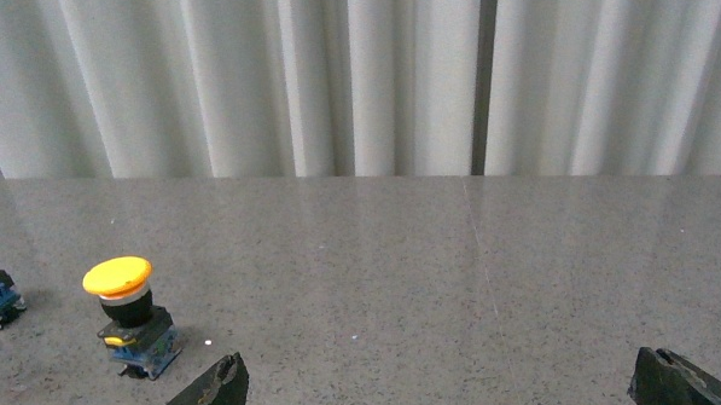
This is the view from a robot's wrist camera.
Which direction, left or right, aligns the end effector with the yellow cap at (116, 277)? left
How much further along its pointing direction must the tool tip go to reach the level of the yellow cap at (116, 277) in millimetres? 168 millimetres
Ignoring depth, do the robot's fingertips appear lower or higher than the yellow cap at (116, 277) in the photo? lower
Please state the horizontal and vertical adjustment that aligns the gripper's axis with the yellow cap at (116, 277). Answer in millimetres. 172 millimetres left, 85 millimetres down
